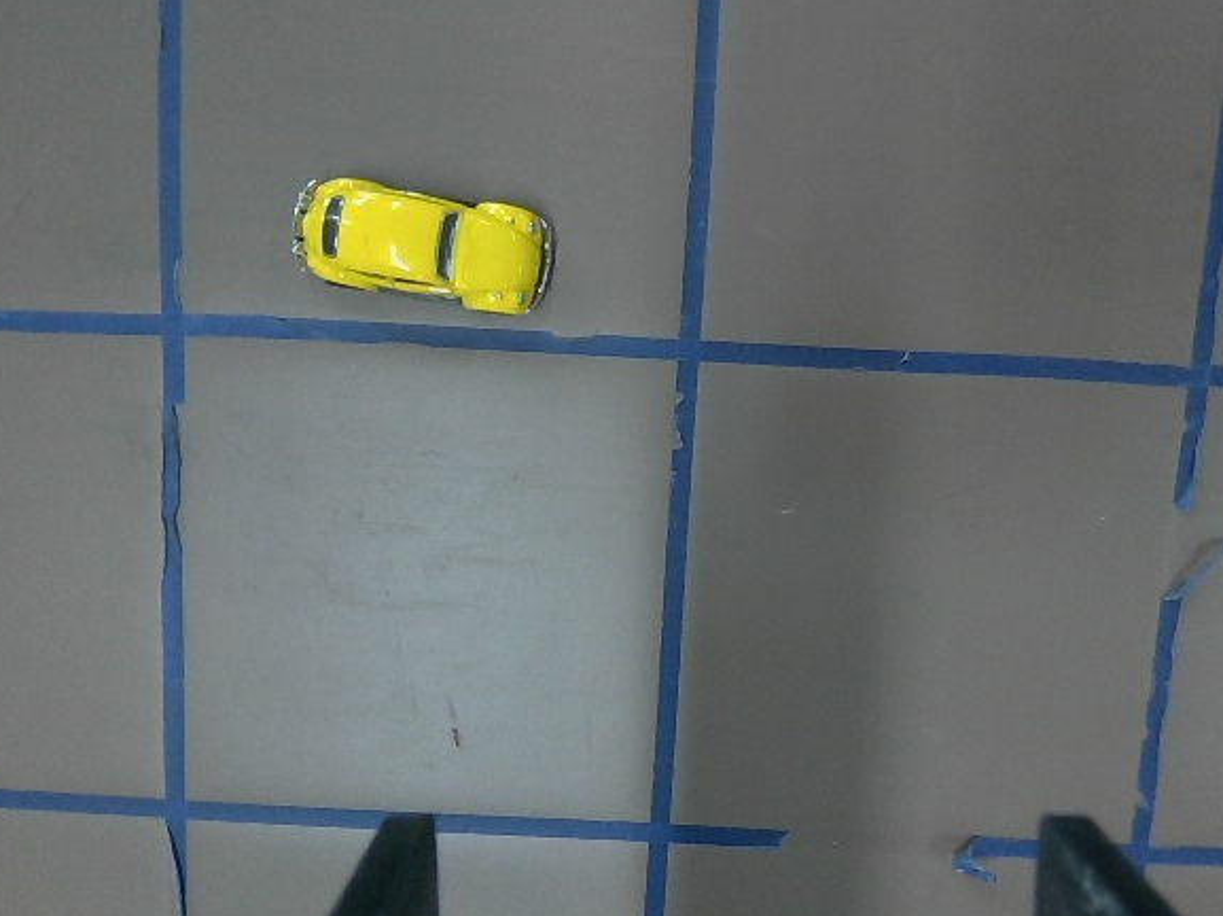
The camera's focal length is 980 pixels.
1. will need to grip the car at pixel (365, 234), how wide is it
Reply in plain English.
Side to side, the width of the car at pixel (365, 234) is about 1.7 in.
